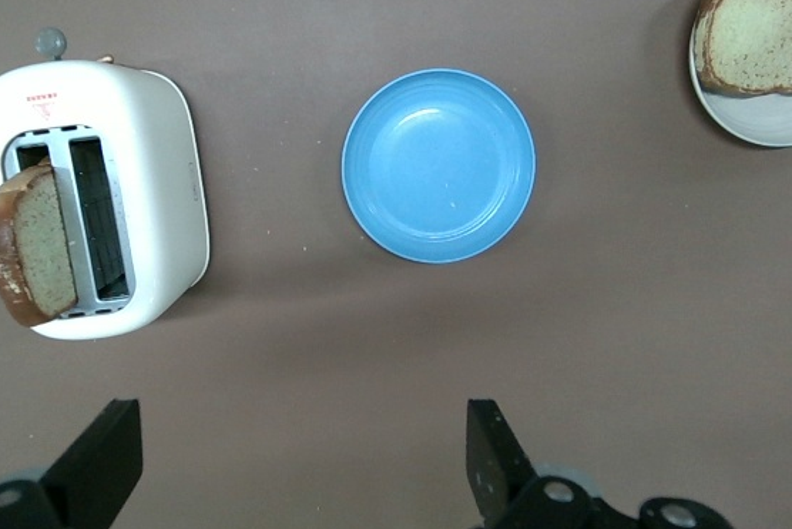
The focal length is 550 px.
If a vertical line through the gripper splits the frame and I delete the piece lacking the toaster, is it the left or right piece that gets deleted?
right
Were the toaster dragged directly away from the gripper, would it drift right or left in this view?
left
